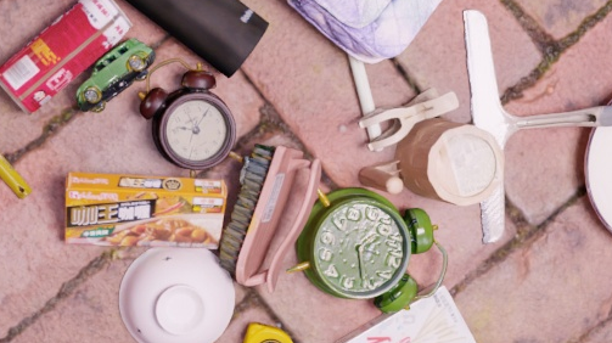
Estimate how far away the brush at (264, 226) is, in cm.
110.6
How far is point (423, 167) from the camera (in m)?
1.069
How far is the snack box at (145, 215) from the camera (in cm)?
109.2
